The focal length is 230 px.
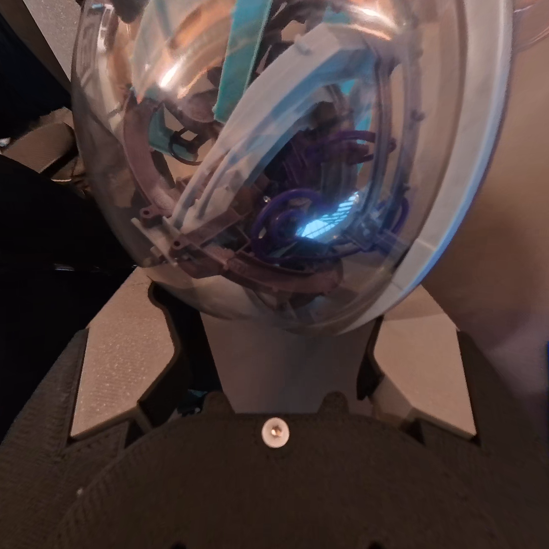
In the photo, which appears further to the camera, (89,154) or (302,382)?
(302,382)

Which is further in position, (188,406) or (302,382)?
(188,406)

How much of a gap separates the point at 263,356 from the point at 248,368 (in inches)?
0.66

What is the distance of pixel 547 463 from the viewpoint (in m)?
0.049

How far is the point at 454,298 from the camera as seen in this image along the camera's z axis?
0.160m

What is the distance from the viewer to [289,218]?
0.236 ft

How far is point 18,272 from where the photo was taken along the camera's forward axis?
226 millimetres

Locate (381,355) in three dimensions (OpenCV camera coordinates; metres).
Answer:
(0.033, 0.025, 0.072)

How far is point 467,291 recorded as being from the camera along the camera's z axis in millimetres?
159

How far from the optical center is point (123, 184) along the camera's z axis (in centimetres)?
7.7

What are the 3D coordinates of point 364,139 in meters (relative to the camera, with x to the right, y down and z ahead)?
(0.024, -0.037, 0.062)

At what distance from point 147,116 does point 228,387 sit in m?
0.192

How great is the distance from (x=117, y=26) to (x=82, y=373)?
102mm

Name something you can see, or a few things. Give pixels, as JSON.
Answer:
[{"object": "grey ring", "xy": [463, 178]}, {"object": "clear maze ball", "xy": [252, 154]}]

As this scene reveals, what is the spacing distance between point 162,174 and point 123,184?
0.015 metres

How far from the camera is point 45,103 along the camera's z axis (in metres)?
0.207

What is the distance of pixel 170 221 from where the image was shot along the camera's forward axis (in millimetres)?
76

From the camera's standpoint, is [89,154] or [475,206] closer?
[89,154]
